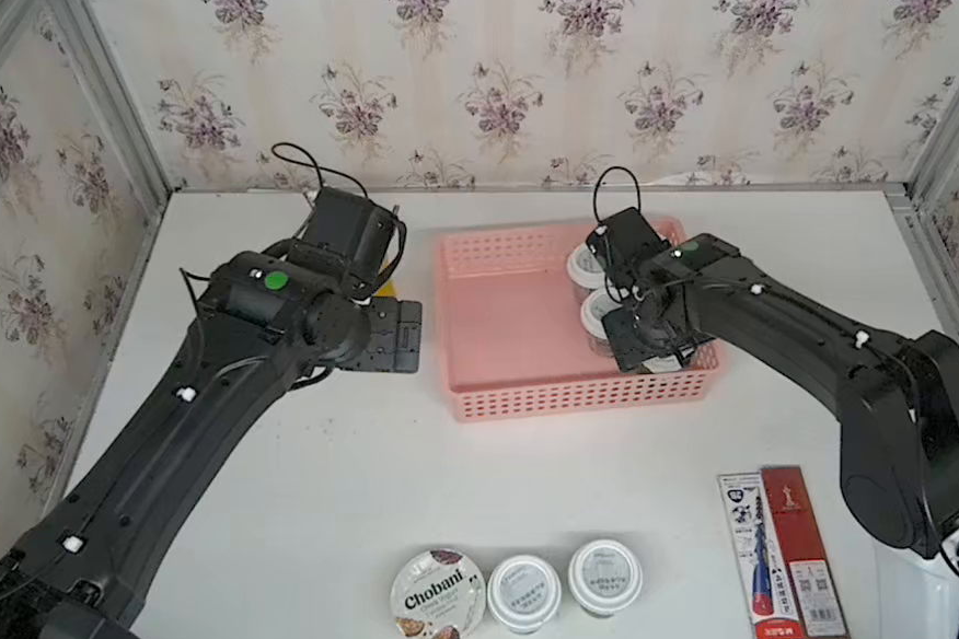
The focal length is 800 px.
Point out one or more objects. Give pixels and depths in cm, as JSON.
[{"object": "Chobani yogurt cup", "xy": [438, 597], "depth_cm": 79.7}]
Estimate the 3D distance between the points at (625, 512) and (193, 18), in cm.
81.7
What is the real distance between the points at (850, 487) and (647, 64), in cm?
70.6
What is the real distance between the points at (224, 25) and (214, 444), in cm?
73.7
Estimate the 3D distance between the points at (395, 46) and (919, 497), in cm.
83.4
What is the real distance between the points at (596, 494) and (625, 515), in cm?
4.1
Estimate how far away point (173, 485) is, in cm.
45.2
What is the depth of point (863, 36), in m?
1.088
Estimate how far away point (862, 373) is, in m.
0.543
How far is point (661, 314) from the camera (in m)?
0.722
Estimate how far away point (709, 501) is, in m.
0.920
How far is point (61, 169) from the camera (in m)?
1.022
